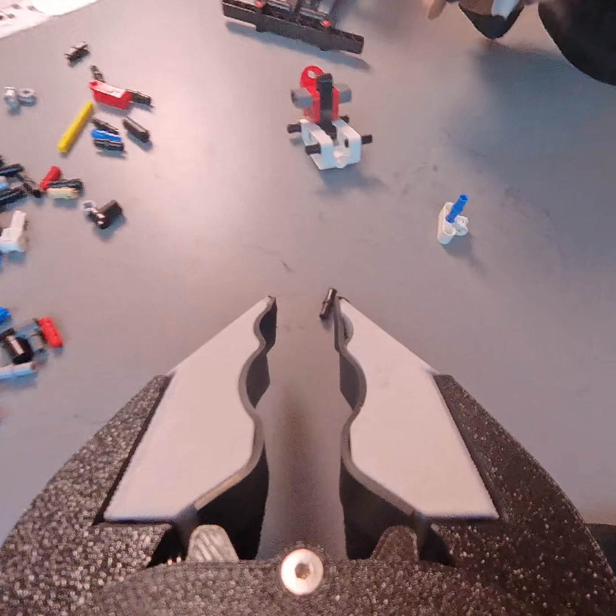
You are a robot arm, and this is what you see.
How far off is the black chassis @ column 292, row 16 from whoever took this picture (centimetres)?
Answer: 27.4 centimetres
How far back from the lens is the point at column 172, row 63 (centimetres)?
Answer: 25.8 centimetres
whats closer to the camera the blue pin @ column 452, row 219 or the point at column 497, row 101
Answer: the blue pin @ column 452, row 219
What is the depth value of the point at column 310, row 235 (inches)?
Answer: 8.0 inches
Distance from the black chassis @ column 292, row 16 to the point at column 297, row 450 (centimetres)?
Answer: 28.9 centimetres
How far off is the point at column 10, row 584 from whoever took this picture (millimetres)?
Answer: 50 millimetres
